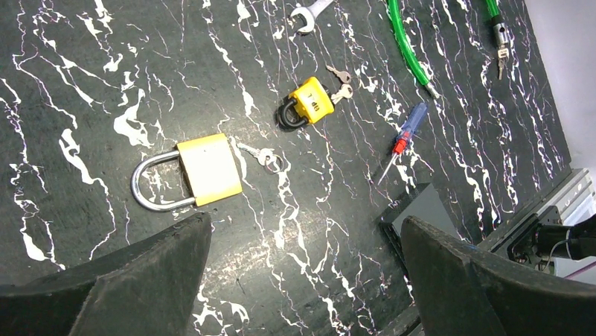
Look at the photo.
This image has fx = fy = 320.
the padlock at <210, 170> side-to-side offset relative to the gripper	Left 9.8 cm.
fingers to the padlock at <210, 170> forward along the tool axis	13.7 cm.
